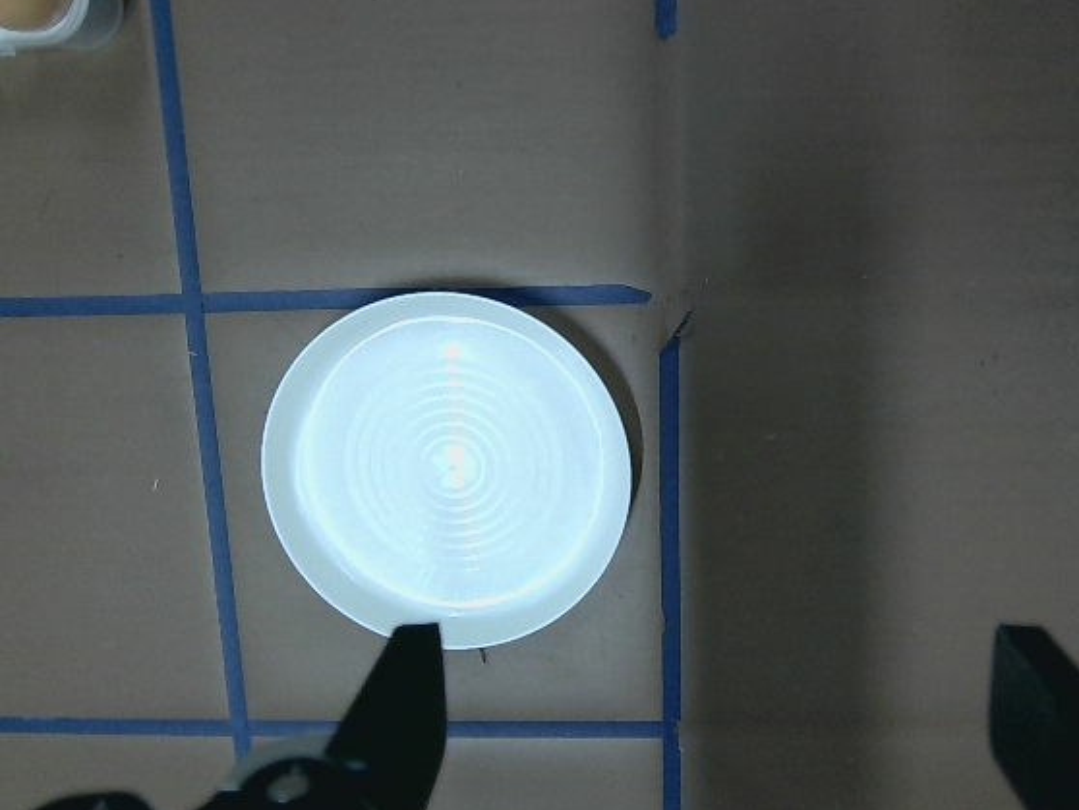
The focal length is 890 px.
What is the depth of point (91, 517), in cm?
46.9
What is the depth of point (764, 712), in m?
0.473
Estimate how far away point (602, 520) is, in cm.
44.5
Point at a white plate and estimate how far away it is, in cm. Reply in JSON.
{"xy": [449, 462], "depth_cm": 44.9}
